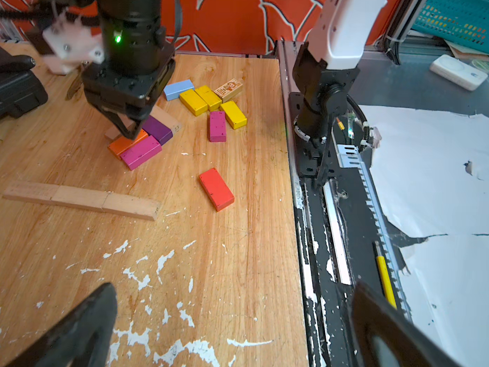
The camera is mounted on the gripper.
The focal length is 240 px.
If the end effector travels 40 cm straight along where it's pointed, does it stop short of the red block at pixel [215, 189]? nope
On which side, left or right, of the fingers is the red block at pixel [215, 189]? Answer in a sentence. In this image, the red block at pixel [215, 189] sits on the gripper's left.
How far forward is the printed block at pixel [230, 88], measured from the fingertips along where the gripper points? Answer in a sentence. The gripper's remaining advance to be level with the printed block at pixel [230, 88] is 0.443 m.
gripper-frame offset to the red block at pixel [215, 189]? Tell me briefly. You'd move 0.028 m left, 0.111 m down and 0.239 m forward.
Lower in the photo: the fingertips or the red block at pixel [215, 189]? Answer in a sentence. In the photo, the fingertips appear lower than the red block at pixel [215, 189].
